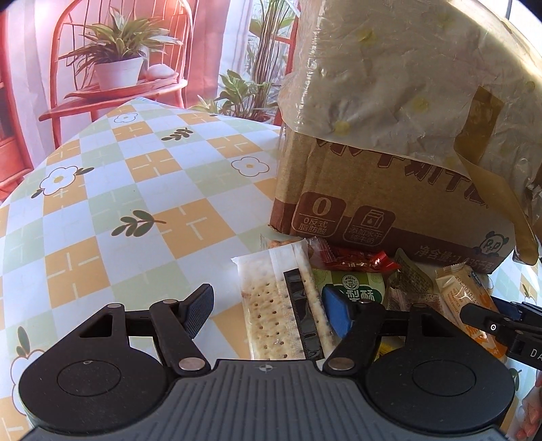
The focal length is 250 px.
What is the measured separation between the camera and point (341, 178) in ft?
0.545

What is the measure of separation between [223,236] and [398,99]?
0.164 meters

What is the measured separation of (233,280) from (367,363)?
0.427 feet

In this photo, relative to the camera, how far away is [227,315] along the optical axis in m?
0.159

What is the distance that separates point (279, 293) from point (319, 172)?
8.4 cm

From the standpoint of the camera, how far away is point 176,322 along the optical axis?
82mm

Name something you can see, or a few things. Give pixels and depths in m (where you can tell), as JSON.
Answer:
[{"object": "long clear cracker pack", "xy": [264, 305]}, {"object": "green snack", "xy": [359, 288], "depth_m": 0.171}, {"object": "table", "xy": [136, 204], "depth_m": 0.214}, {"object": "cardboard box", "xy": [373, 204], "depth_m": 0.178}, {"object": "red wrapper", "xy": [352, 260], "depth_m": 0.195}]

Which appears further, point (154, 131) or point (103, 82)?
point (103, 82)

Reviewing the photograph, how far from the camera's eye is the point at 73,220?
18.6cm

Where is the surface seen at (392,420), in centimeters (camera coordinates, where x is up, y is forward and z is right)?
(-4.1, 3.8, 2.7)

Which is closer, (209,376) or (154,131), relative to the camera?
(209,376)

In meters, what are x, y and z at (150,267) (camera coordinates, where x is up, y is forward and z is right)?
(-0.028, 0.174, -0.087)

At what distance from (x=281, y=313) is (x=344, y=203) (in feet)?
0.303

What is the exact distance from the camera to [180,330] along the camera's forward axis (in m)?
0.077

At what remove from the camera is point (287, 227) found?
0.206 metres

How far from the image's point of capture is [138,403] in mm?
42

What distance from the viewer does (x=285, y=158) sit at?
175mm

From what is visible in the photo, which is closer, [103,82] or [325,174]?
[325,174]
